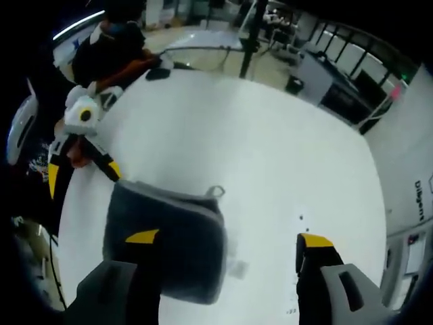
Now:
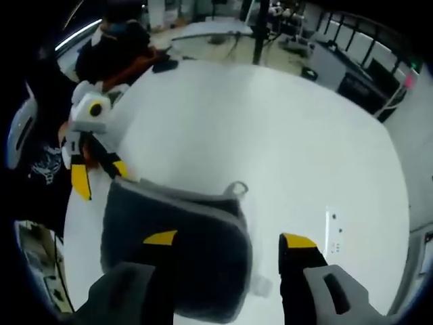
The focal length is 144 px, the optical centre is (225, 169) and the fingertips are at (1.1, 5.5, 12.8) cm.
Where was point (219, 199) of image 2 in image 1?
[201, 199]
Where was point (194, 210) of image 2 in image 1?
[181, 206]
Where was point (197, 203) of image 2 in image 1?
[183, 201]
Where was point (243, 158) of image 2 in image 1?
[223, 164]
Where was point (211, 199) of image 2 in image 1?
[195, 198]
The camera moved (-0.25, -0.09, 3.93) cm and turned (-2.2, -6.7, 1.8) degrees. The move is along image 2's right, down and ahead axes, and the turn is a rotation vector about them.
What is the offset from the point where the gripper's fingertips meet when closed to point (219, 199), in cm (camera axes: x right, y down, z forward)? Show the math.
Same point in image 1: (201, 199)
Lens distortion: small
With the camera's turn undone = (201, 199) rotated by (2.2, 6.7, -1.8) degrees = (219, 193)
Parallax in y = 193 - 199 = -6 px, too small to triangulate
Depth by eye ≈ 18.0 cm
Right of the camera = (x - centre x) * depth / focal length = (219 - 225) * 18.0 / 144 = -0.8 cm
Down from the camera = (y - centre y) * depth / focal length = (199 - 169) * 18.0 / 144 = 3.8 cm
From the fingertips = (right, down, depth) - fingertips = (-0.8, 3.8, 18.0) - (1.1, 5.5, 12.8) = (-1.9, -1.7, 5.2) cm
Would the fingertips close on that exact spot? no
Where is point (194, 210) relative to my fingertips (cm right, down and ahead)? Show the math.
Same point in image 1: (181, 206)
Lens distortion: too large to triangulate
Depth by eye ≈ 15.8 cm
Right of the camera ≈ -3.6 cm
Down from the camera ≈ 4.8 cm
From the fingertips = (right, down, depth) - fingertips = (-3.6, 4.8, 15.8) - (1.1, 5.5, 12.8) = (-4.7, -0.7, 3.0) cm
Would the fingertips close on that exact spot? no
